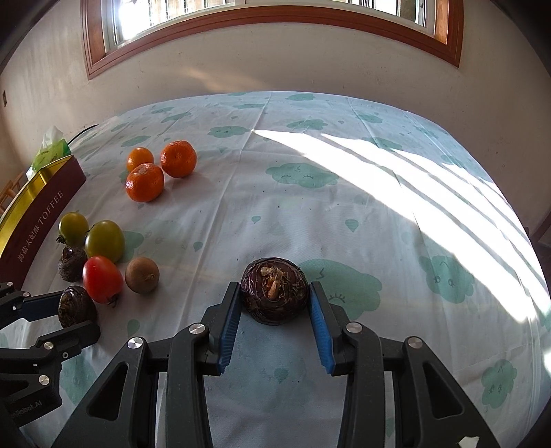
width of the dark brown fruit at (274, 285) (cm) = 3.6
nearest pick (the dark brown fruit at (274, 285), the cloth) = dark brown fruit
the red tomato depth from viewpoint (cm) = 10.4
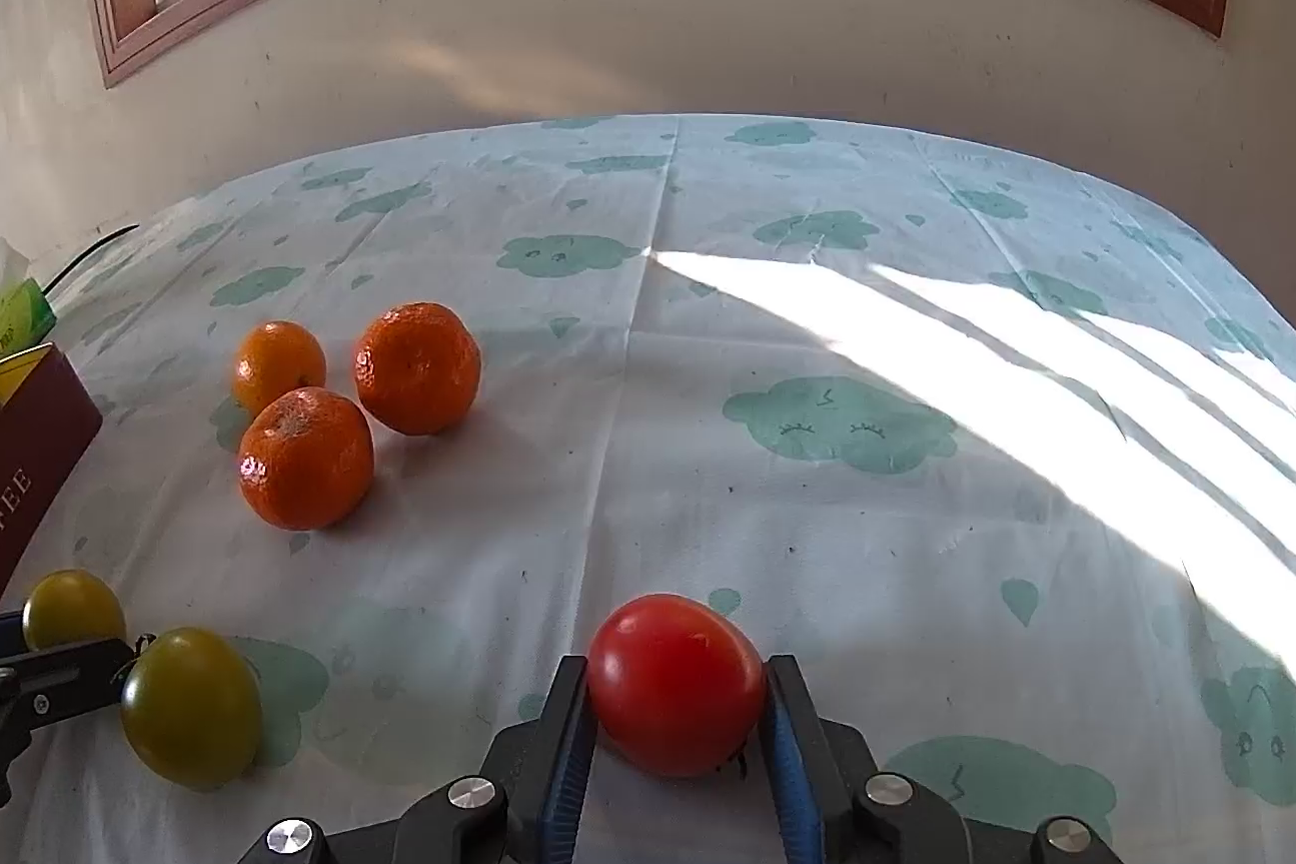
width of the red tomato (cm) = 3.3
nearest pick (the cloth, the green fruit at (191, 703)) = green fruit
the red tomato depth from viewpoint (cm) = 10.0
